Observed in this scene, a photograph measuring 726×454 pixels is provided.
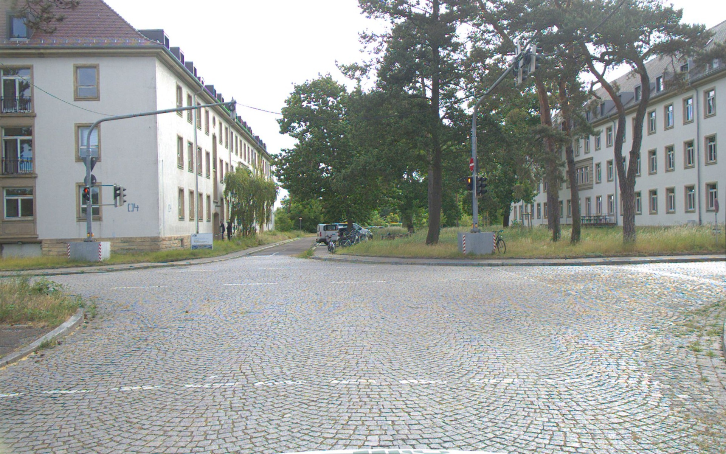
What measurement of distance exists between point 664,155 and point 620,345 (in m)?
52.6

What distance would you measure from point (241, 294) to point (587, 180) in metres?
63.8

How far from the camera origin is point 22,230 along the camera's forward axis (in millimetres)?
36960

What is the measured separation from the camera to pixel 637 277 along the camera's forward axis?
16.7 meters

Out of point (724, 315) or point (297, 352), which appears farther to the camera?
point (724, 315)

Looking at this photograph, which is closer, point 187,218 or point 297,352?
point 297,352

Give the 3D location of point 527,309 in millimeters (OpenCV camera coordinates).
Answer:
(2889, 1492, 11111)

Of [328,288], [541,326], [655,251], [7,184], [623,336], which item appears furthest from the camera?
[7,184]

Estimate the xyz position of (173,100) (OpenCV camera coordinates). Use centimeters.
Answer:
(-1315, -788, 4110)

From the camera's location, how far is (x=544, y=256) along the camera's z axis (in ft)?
83.5

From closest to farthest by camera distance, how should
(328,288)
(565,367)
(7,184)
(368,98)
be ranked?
(565,367) < (328,288) < (368,98) < (7,184)

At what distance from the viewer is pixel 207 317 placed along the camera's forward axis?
1073cm

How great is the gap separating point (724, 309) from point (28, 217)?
41.3 m

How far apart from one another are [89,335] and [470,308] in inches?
255

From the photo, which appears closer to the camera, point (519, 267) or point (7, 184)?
point (519, 267)

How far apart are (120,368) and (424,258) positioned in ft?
68.7

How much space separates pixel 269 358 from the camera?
23.8ft

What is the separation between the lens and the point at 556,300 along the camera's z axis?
1241cm

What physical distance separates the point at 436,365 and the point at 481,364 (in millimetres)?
493

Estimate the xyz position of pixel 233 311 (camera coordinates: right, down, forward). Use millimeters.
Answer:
(-2563, 1574, 11507)

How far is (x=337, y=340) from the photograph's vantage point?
26.8 ft

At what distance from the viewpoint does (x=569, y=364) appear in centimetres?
665

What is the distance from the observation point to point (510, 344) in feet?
25.9
